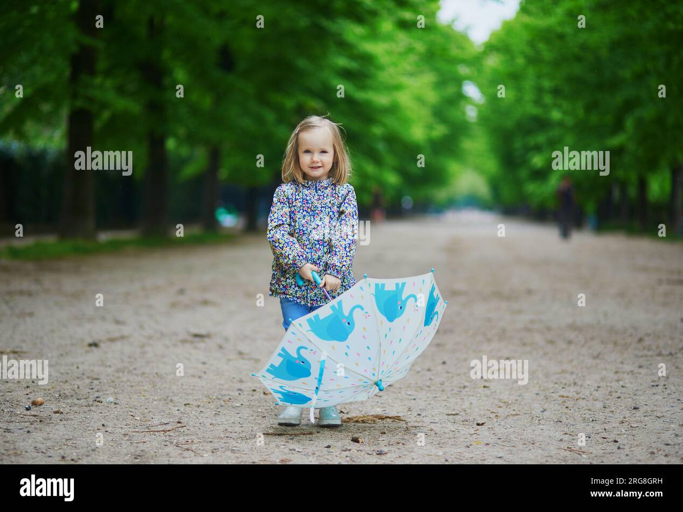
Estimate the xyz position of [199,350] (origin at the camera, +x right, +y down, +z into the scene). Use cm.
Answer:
(-127, 85, 731)

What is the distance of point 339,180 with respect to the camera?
4.89 meters

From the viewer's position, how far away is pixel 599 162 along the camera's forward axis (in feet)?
88.5

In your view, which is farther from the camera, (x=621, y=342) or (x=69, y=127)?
(x=69, y=127)

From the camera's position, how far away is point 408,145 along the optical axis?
37.8 meters

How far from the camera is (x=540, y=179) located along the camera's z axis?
40.5 meters

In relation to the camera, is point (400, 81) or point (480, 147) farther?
point (480, 147)

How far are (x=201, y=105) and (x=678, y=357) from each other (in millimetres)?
14631

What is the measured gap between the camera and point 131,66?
18.9m

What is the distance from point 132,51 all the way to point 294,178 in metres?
14.2

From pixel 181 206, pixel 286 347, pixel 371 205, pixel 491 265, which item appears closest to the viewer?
pixel 286 347

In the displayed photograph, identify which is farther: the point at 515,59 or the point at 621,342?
the point at 515,59

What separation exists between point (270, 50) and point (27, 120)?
6.67m

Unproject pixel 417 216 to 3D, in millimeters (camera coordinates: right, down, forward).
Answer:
(7165, -3709, 76940)

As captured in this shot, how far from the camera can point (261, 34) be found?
1956 cm

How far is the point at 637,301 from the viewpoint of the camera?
417 inches

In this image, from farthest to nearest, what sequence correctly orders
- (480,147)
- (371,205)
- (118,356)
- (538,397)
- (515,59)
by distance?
(480,147) > (371,205) > (515,59) > (118,356) > (538,397)

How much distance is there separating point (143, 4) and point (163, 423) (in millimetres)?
12377

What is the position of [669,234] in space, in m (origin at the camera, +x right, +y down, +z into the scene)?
(9.78, -0.63, 24.32)

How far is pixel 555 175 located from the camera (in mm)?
30846

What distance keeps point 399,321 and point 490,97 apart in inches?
1731

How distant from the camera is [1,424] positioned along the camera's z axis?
461cm
